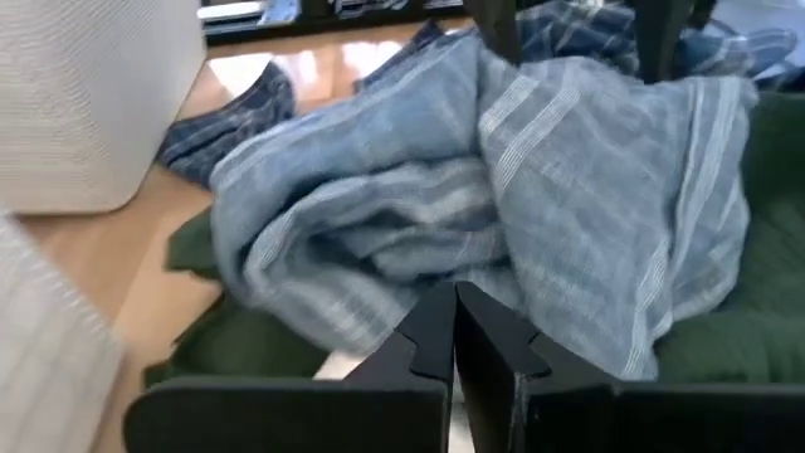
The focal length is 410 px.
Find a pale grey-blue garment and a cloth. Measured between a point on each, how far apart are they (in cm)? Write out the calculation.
Pale grey-blue garment: at (532, 180), depth ≈ 14.6 cm
Cloth: at (738, 344), depth ≈ 15.7 cm
Gap across the image ≈ 10.5 cm
Depth gap = 15.7 - 14.6 = 1.1 cm
Distance = √(gap across the image² + depth gap²) = √(10.5² + 1.1²) = 10.6 cm
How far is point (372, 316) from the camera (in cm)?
15.8
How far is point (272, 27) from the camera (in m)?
0.586
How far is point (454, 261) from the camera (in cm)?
15.6
